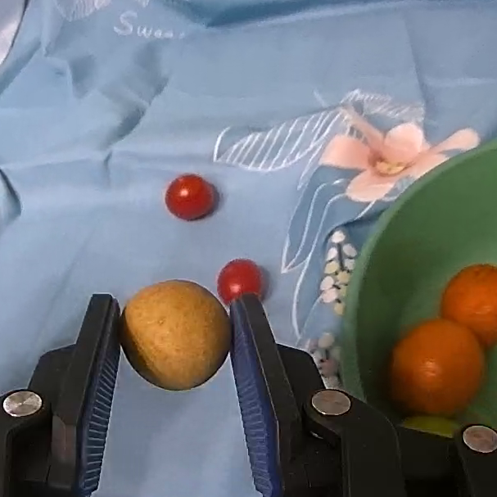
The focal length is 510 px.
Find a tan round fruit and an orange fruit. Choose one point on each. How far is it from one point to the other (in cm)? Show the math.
Tan round fruit: at (175, 324), depth ~ 10.8 cm
Orange fruit: at (439, 365), depth ~ 17.5 cm
Difference across the image ~ 11.6 cm
Depth difference = 17.5 - 10.8 = 6.7 cm
Total distance = sqrt(difference across the image**2 + depth difference**2) = sqrt(11.6**2 + 6.7**2) = 13.4 cm
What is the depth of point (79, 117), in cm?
44.0
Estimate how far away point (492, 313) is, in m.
0.190
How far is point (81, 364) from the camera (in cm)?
9.2
